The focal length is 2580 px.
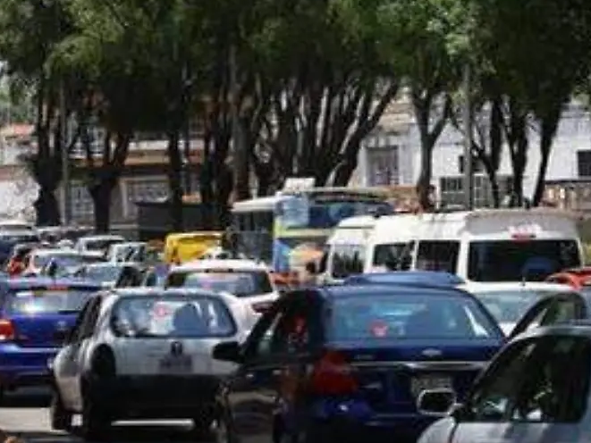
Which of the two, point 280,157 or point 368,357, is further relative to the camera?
point 280,157

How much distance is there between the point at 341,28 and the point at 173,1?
550cm

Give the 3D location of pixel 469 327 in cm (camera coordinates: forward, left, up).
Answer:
(1929, -131, -79)

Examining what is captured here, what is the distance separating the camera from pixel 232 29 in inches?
2284

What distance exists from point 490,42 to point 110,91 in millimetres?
30410

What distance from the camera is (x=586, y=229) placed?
249 feet

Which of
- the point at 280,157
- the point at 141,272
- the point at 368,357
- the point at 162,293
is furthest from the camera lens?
the point at 280,157

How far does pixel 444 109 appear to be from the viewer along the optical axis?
5974 centimetres

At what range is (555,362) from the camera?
12965mm

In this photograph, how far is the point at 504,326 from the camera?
82.3 ft

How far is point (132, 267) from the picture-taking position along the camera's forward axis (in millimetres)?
42558

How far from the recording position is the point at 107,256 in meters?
54.1

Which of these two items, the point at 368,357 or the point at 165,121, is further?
the point at 165,121

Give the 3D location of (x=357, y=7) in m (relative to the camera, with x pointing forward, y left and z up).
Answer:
(51.90, -1.24, 4.30)

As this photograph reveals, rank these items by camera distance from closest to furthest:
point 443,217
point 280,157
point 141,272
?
1. point 443,217
2. point 141,272
3. point 280,157

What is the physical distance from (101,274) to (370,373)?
25286 mm

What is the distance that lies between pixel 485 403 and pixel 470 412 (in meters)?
0.12

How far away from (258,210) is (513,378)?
40835 mm

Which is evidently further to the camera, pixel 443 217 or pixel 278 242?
pixel 278 242

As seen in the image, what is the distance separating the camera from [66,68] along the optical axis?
63247 mm

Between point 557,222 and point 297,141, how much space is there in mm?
33022

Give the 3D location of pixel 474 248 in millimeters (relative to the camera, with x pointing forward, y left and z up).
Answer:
(32917, -2287, -349)

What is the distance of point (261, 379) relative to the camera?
2003cm
